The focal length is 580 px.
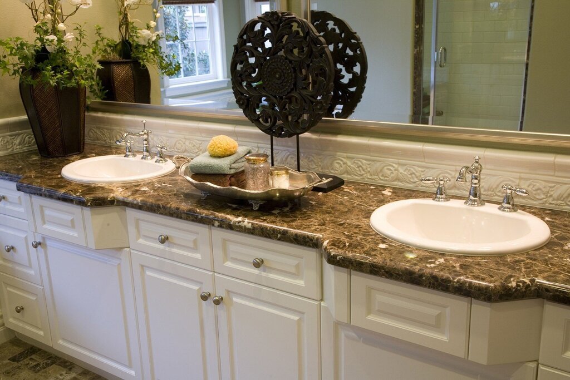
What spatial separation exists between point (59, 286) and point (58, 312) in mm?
135

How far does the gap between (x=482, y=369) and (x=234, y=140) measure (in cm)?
118

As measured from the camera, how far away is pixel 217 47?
2240mm

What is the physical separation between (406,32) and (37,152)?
1.73 m

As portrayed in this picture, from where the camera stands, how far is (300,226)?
1590 millimetres

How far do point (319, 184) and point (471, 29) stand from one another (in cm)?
65

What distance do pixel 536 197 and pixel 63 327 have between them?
1820 millimetres

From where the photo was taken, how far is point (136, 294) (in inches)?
79.8

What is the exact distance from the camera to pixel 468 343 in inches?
51.1

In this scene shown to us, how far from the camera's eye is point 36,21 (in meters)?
2.46

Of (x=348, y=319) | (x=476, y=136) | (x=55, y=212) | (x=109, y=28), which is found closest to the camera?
(x=348, y=319)

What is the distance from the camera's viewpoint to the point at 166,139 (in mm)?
2508

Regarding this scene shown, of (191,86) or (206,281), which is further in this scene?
(191,86)

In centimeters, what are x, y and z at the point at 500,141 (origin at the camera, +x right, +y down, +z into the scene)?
(64, -14, 172)

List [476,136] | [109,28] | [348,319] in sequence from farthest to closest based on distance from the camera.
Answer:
[109,28]
[476,136]
[348,319]

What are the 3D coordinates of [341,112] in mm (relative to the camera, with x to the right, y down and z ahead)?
(197, -269, 2029)

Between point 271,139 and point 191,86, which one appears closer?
point 271,139

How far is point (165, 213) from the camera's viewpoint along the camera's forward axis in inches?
71.3

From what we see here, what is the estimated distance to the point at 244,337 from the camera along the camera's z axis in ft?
5.85

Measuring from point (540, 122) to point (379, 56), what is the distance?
544mm

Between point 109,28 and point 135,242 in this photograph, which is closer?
point 135,242

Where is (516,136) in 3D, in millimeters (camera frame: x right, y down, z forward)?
(670, -156, 1688)

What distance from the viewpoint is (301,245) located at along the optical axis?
5.14ft
